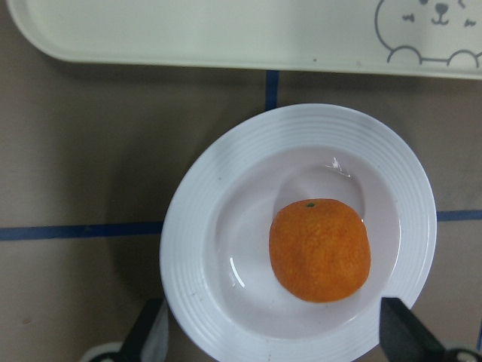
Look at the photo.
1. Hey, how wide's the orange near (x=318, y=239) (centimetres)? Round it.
8 cm
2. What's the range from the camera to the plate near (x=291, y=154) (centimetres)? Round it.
28 cm
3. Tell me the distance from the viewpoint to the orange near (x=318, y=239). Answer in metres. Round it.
0.25 m
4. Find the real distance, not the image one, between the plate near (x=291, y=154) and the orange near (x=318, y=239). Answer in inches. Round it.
3 in
